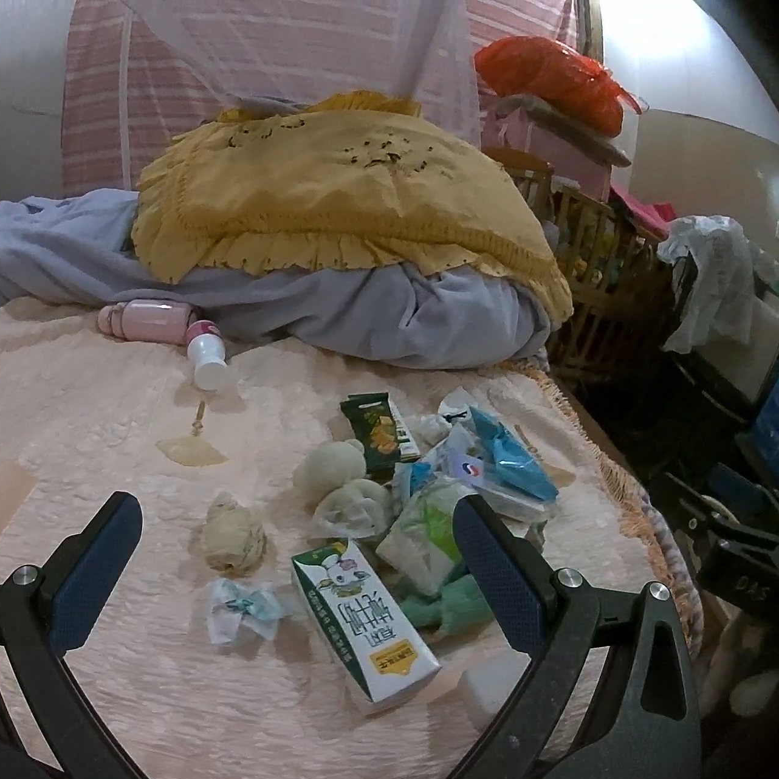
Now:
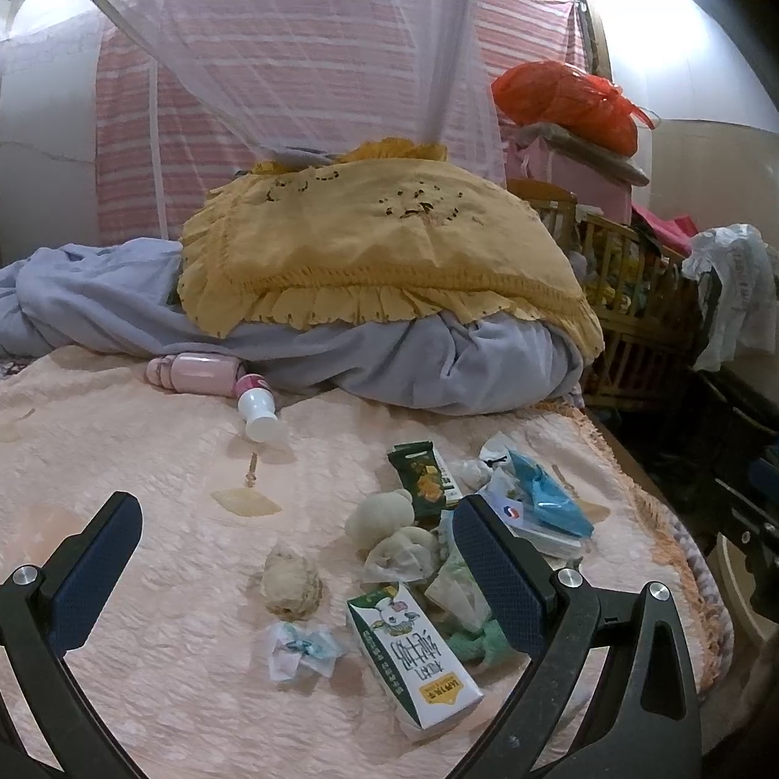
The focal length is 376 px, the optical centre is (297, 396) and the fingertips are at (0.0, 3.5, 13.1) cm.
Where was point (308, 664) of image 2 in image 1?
[250, 626]
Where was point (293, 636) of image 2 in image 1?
[234, 594]
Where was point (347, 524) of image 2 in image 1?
[295, 474]
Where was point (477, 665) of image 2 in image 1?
[433, 632]
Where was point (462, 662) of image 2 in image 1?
[416, 628]
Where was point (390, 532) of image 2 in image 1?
[340, 484]
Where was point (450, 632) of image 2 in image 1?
[404, 595]
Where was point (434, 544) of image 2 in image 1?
[387, 499]
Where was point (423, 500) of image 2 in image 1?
[376, 451]
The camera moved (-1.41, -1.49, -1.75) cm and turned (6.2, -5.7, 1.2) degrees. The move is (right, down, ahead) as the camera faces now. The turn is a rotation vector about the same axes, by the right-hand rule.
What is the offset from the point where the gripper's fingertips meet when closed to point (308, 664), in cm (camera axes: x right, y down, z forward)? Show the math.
In image 1: (250, 626)
Lens distortion: too large to triangulate
Estimated depth ≈ 20.4 cm
Right of the camera ≈ 0.7 cm
Down from the camera ≈ 18.0 cm
Offset = (right, down, depth) − fingertips = (0.7, 18.0, 20.4) − (0.0, 3.5, 13.1) = (0.7, 14.5, 7.3) cm
Between the fingers? no
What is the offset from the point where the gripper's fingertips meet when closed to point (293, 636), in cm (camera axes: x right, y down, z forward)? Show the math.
In image 1: (234, 594)
Lens distortion: too large to triangulate
Estimated depth ≈ 22.3 cm
Right of the camera ≈ -0.3 cm
Down from the camera ≈ 16.7 cm
Offset = (right, down, depth) − fingertips = (-0.3, 16.7, 22.3) − (0.0, 3.5, 13.1) = (-0.3, 13.2, 9.2) cm
Between the fingers? no
